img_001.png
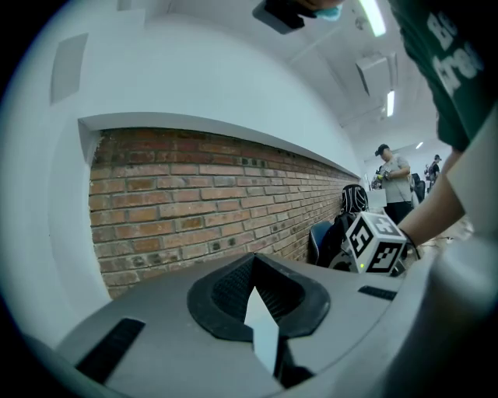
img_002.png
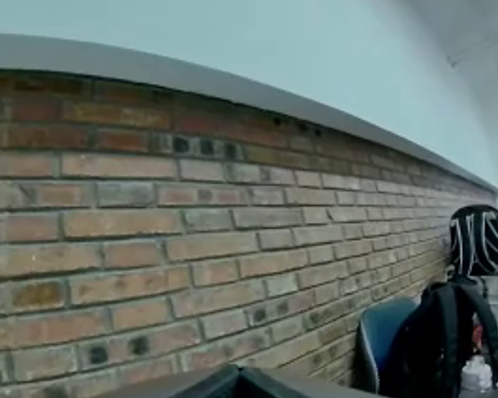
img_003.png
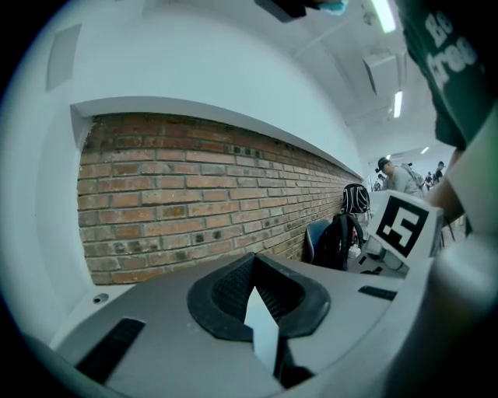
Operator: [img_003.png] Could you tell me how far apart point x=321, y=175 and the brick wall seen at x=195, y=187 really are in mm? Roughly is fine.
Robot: approx. 1210 millimeters
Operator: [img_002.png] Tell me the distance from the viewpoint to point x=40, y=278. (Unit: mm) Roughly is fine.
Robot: approx. 396 millimeters
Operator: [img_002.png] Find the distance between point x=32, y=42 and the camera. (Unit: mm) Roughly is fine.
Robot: approx. 363 millimeters
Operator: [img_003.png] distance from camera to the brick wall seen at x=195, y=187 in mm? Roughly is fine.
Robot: approx. 468 millimeters
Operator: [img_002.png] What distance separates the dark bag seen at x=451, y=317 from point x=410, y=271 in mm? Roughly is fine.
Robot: approx. 564 millimeters
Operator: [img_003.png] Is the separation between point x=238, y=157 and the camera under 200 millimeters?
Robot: no
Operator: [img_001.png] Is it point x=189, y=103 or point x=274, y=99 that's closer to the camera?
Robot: point x=189, y=103
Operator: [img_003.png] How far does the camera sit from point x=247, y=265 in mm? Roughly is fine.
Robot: approx. 91 millimeters
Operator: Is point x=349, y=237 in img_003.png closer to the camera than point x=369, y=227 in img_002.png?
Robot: yes
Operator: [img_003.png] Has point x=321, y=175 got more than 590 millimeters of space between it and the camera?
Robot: yes
